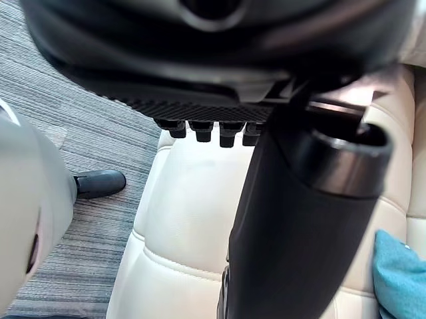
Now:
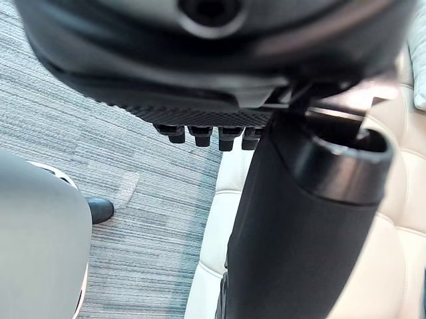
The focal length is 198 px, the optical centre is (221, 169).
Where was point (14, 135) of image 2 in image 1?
out of view
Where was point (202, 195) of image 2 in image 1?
[147, 158]
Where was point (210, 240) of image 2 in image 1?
[144, 203]
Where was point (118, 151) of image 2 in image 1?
[41, 101]
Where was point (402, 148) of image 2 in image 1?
hidden
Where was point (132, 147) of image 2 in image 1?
[59, 98]
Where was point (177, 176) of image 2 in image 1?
[116, 135]
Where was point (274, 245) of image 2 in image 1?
on the gripper
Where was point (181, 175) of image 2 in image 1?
[121, 134]
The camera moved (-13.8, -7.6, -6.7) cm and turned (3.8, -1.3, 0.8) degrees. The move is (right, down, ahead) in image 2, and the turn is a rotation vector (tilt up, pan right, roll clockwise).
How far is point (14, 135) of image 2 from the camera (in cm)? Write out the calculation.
Same point in image 1: out of view, so can't triangulate
Estimated depth ≈ 47.4 cm
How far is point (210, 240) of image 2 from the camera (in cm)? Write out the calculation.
Same point in image 1: (144, 203)
Lens distortion: small
With the camera's turn undone = (144, 203) rotated by (-3.8, 1.3, -0.8) degrees = (149, 217)
Disparity in x = 149 − 210 = -61 px
Pixels from centre = 149 − 221 = -72 px
Depth = (focal length × move right − pixels from centre × move ahead) ÷ disparity = (198 × (-13.8) − (-72) × (-6.7)) ÷ (-61) = (-2732.4 − 482.4) ÷ (-61) = -3214.8 ÷ (-61) = 52.7 cm
